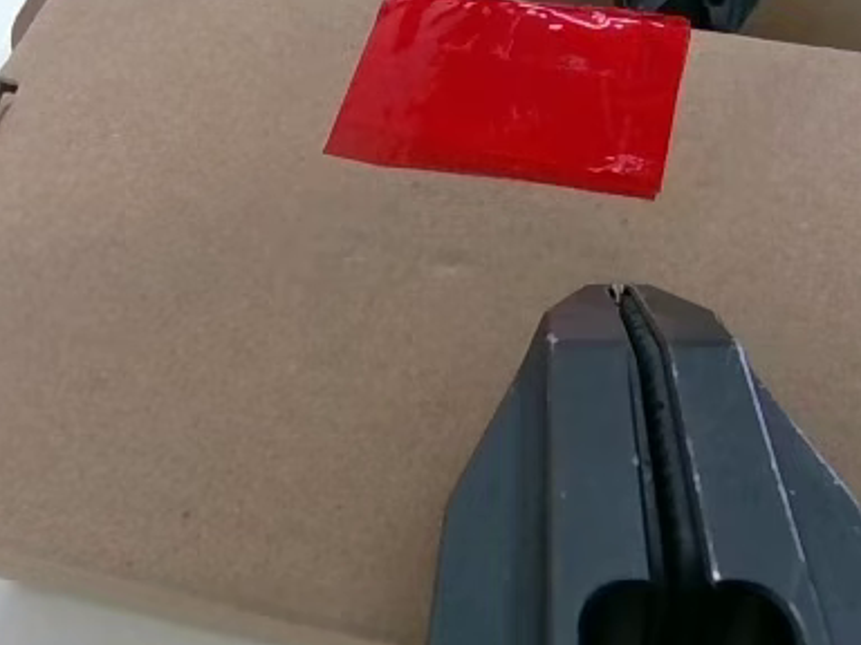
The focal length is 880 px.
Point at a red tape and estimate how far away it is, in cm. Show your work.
Pixel: (474, 83)
Edge pixels: (364, 54), (672, 115)
Span in the image = sqrt((672 - 364)**2 + (115 - 54)**2) = 314 px
Physical span ~ 4.5 cm
Distance = focal length * physical span / span in the image = 880 * 4.5 / 314 = 12.6 cm
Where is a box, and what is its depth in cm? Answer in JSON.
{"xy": [176, 359], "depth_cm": 10.0}
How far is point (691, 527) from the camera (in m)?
0.061
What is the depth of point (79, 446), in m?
0.094
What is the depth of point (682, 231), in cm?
11.0
